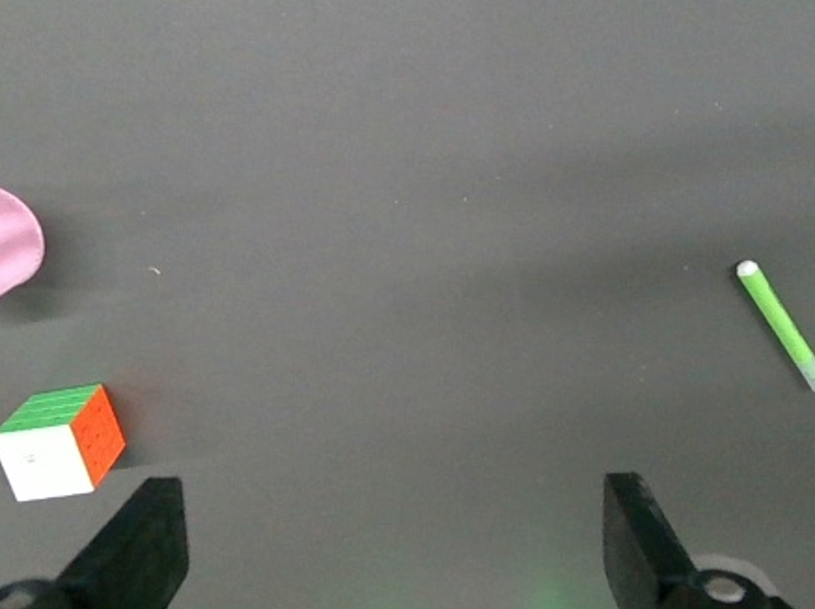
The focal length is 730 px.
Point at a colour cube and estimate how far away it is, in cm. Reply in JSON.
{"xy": [58, 438], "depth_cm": 51.9}
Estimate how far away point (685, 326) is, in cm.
55.8
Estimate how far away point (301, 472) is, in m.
0.603
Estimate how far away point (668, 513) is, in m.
0.617
